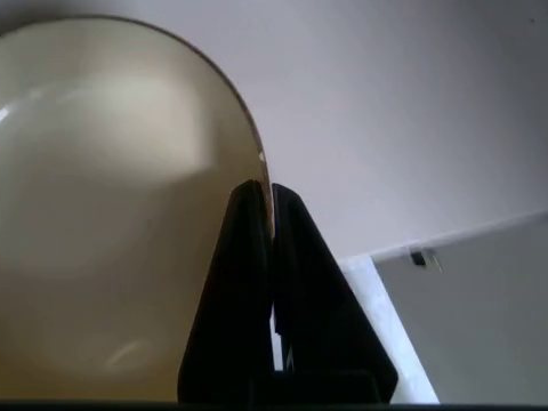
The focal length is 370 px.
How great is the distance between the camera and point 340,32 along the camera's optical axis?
191 mm

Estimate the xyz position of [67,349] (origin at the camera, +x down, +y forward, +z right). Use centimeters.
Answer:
(5.9, 14.4, -8.3)

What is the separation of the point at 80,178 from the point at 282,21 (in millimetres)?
124

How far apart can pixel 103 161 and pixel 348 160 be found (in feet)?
0.37

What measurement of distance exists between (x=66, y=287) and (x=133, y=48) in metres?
0.10

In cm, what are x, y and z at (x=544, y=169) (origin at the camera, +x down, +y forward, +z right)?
(-1.7, 19.2, 13.0)

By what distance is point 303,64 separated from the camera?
0.19 m

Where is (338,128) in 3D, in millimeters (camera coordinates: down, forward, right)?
(-37, 185, 31)

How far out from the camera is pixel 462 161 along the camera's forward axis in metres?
0.19

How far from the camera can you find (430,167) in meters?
0.19

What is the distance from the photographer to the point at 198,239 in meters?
0.15

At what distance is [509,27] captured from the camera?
0.20m

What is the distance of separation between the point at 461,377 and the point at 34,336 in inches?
13.64

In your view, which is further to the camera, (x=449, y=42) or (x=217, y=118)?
(x=449, y=42)

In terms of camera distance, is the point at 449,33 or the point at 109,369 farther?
the point at 449,33

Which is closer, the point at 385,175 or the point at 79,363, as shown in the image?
the point at 79,363

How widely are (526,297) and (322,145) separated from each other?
159 millimetres

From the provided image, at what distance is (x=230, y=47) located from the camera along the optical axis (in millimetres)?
182

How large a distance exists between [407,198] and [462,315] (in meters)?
0.17

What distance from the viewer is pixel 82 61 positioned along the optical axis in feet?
0.47

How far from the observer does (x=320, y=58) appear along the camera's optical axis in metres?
0.19
